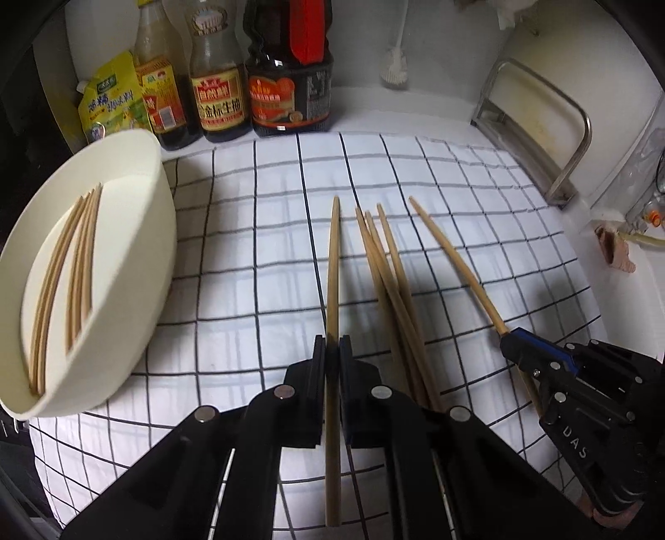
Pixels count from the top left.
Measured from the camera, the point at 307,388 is 8 centimeters away.
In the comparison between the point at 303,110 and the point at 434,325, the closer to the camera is the point at 434,325.
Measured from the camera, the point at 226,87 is 21 centimeters away.
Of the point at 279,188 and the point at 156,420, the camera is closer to the point at 156,420.
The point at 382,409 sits 7 centimeters from the camera.
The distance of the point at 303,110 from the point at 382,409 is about 29 centimeters.
